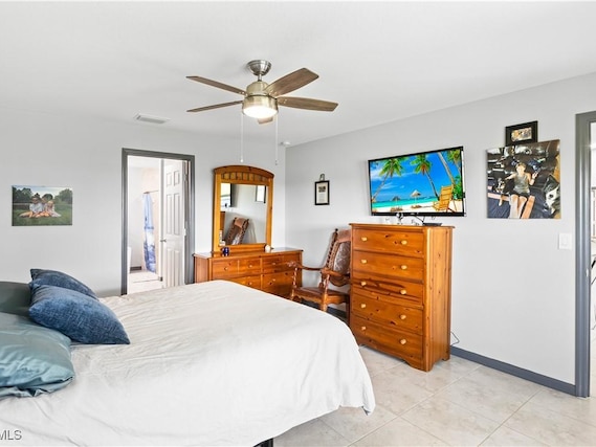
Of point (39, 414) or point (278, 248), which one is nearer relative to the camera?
point (39, 414)

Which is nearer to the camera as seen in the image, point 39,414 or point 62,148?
point 39,414

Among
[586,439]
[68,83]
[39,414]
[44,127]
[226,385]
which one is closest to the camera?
[39,414]

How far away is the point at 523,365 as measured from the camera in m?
3.06

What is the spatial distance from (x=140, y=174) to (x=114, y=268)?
4.43m

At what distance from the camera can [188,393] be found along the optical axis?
1505 mm

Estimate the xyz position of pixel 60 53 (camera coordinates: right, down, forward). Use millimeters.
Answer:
(-1591, -1135, 2209)

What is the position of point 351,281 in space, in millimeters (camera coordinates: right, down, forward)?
(588, 639, 3808)

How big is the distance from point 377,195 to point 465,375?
80.6 inches

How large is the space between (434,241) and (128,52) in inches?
114

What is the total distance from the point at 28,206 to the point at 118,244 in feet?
3.15

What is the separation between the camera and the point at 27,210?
3437mm

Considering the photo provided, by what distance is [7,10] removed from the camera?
5.71 ft

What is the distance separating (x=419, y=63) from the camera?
8.09 feet

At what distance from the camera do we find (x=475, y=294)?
3.35 metres

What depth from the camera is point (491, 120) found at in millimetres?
3203

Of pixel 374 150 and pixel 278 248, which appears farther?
pixel 278 248

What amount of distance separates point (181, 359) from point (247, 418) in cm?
44

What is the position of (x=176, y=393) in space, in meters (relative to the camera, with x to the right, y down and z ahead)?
(-0.54, 0.75, 1.48)

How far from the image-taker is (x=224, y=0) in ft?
5.59

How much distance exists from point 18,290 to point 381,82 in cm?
297

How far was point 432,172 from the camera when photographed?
3.60 m

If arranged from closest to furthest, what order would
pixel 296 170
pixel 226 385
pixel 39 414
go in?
pixel 39 414
pixel 226 385
pixel 296 170
